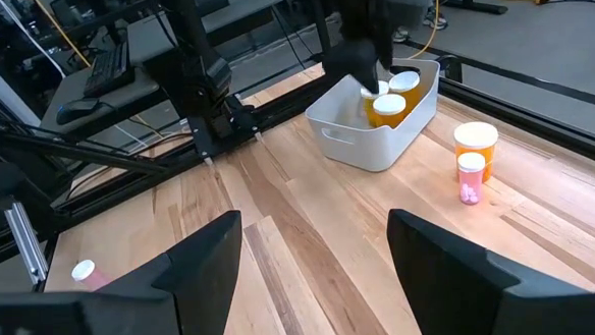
Query: With the camera turning rightward, would whatever is at the centre of the current view leave the shot earlier or later than the white cap at (477,133)? Return JSON.
Result: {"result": "earlier"}
Query: Rotate the picture 90 degrees anticlockwise: which edge, top or bottom, is the white cap at (477,133) now closer to? Return JSON.
Result: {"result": "top"}
